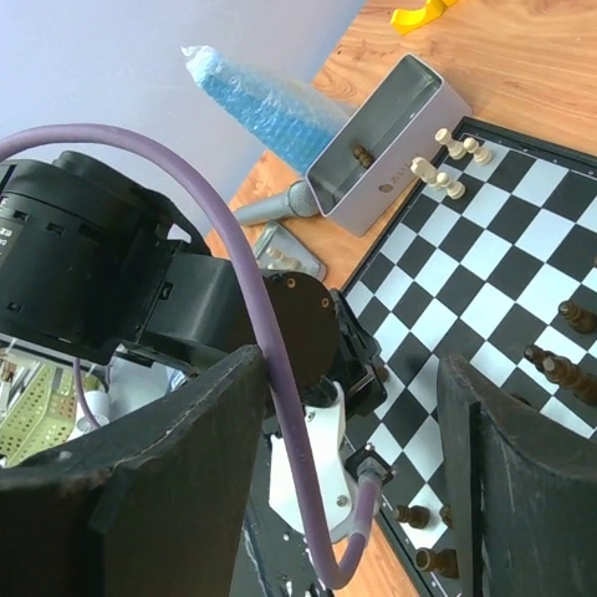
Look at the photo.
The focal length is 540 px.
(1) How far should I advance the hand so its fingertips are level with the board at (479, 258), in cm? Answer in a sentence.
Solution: I'd say 22.3 cm.
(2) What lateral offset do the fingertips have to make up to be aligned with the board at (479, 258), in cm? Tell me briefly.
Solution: Approximately 9.5 cm right.
